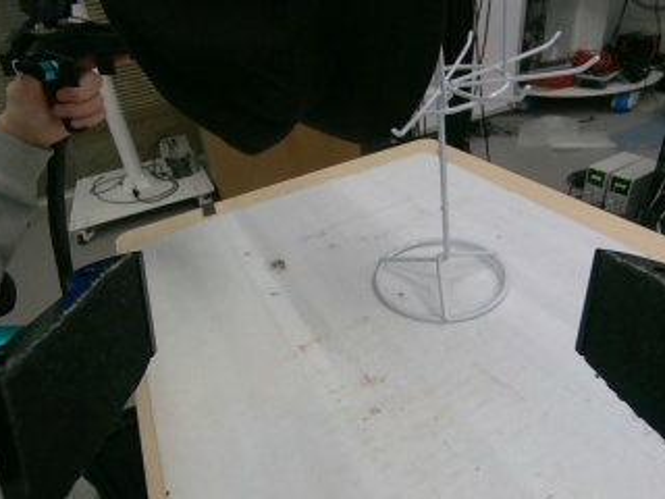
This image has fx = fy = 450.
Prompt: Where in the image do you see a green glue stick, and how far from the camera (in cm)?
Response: Green glue stick not visible

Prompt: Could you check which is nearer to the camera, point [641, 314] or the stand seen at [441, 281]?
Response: point [641, 314]

